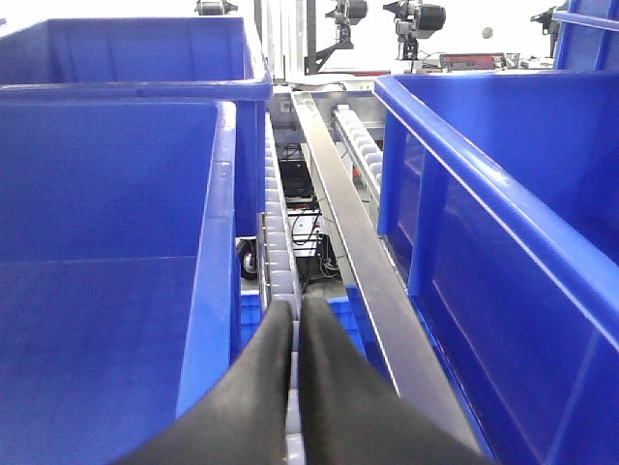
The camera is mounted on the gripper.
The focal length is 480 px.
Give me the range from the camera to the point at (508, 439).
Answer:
27.8cm
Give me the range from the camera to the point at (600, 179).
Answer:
52.7cm
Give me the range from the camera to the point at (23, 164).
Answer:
41.1cm
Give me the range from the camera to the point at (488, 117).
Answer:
47.4cm
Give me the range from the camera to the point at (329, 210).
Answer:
51.0cm
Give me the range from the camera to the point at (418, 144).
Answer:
38.7cm
